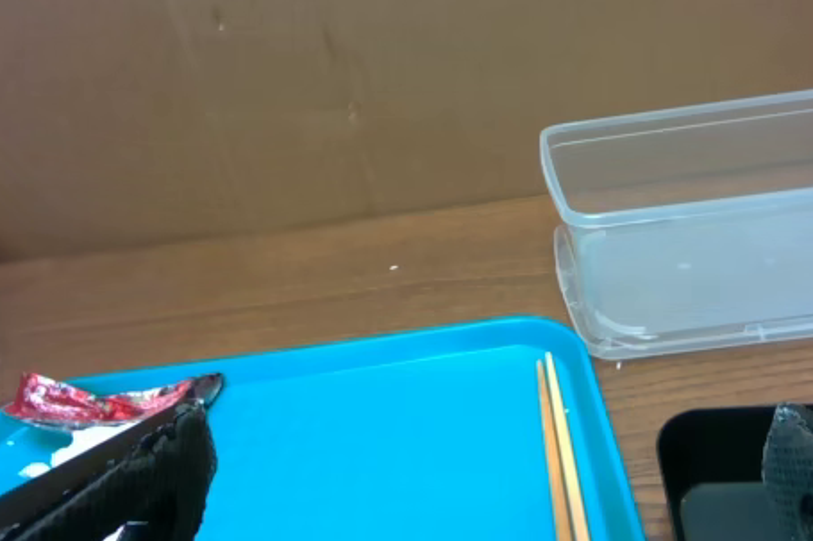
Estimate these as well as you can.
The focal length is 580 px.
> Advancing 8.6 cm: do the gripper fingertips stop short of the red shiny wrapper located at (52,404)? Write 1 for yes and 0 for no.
1
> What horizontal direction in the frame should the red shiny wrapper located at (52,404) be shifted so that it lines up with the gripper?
right
